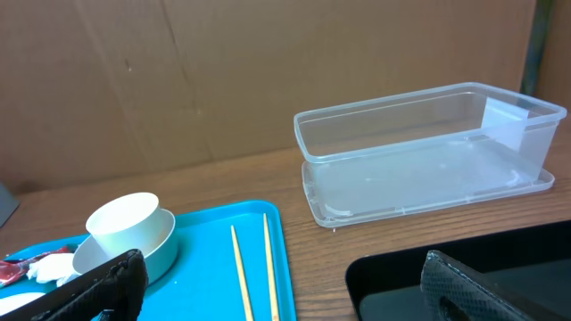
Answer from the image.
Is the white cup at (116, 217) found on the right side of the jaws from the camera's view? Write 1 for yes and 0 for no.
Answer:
0
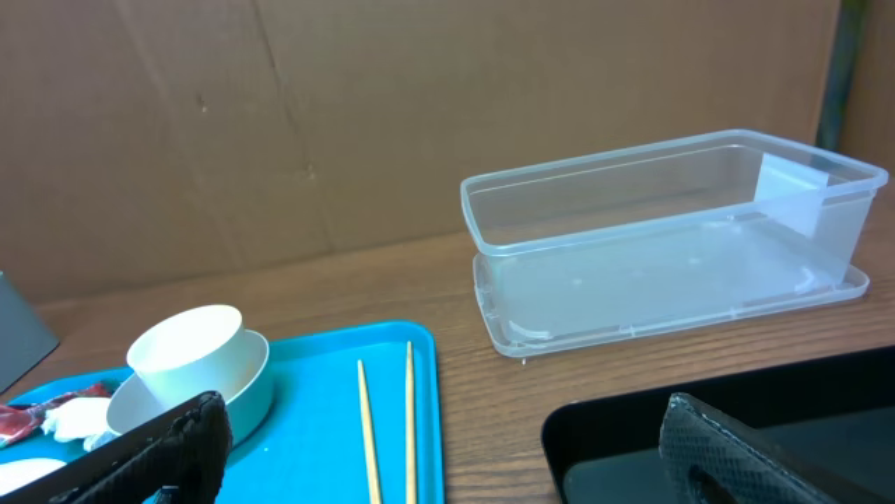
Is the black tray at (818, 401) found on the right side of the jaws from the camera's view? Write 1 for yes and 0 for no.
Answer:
1
